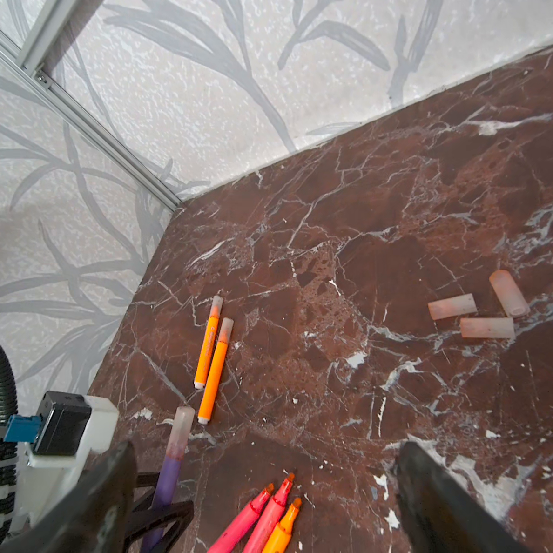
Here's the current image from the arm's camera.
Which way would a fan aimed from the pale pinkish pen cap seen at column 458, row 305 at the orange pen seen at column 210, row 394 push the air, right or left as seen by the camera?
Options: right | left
left
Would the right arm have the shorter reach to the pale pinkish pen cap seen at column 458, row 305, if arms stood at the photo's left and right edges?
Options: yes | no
yes
